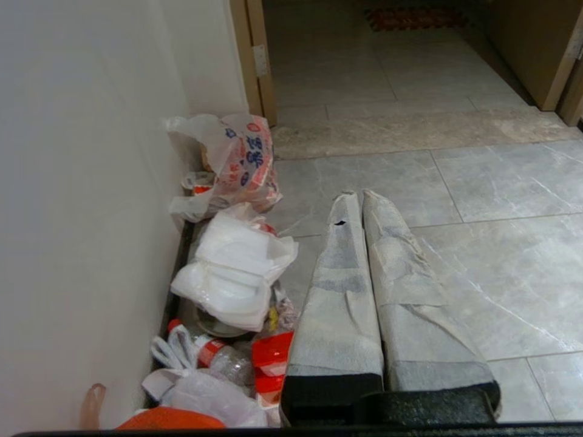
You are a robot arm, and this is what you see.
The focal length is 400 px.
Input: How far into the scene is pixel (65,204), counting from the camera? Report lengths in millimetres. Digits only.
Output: 594
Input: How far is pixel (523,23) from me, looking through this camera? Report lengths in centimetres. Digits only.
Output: 163.9
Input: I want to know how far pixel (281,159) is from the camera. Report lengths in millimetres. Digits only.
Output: 1390
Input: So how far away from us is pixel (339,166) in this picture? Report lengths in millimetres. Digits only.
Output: 1333
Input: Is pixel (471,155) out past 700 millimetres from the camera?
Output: yes
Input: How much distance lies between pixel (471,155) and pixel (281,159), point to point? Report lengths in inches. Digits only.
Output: 25.9
